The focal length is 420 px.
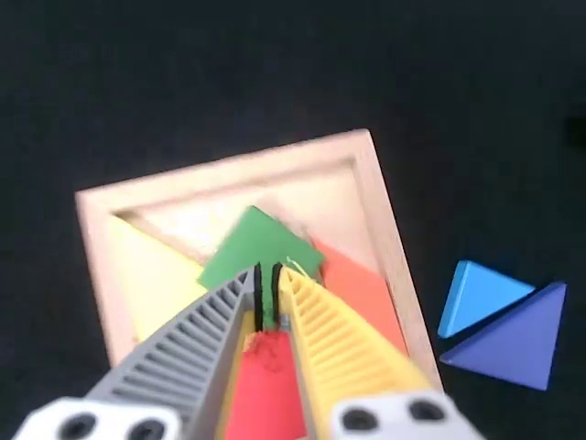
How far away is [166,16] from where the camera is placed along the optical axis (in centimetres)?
18.5

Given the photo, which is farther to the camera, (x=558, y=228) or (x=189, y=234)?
(x=558, y=228)

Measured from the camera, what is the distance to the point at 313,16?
19.7 centimetres

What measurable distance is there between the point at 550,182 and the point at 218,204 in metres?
0.162

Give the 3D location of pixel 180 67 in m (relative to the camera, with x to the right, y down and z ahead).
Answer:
(-0.045, -0.064, 0.182)

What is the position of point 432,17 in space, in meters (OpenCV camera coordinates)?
(0.075, -0.098, 0.209)

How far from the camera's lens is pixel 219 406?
89mm

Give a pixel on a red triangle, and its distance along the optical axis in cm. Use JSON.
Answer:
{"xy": [266, 399], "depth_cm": 16.4}

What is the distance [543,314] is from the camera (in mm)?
183

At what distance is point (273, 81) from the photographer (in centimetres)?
18.9

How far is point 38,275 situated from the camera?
0.160 m

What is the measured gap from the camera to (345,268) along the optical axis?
175mm

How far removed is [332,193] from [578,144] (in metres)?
0.134

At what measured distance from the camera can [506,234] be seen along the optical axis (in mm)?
197

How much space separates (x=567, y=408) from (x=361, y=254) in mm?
119

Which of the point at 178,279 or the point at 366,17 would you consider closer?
the point at 178,279

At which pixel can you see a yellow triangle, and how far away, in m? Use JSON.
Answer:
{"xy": [151, 285], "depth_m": 0.164}

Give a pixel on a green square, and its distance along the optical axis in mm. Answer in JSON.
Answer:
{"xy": [261, 240], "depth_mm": 163}

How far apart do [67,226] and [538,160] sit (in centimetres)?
21.7
